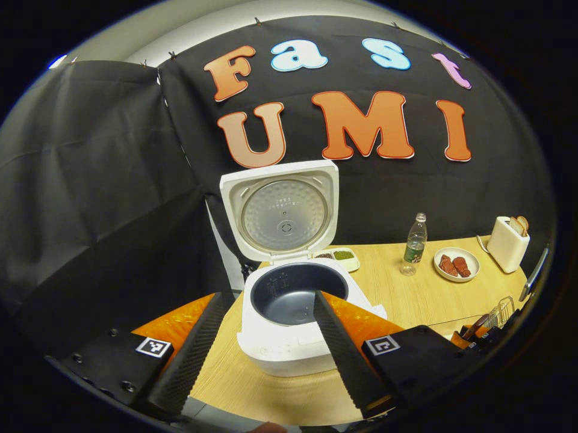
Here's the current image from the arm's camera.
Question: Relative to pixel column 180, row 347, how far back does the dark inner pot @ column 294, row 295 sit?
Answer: 43.2 centimeters.

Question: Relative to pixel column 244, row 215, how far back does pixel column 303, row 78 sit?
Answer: 15.2 centimeters.

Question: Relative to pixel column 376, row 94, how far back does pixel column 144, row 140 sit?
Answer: 9.7 centimeters.

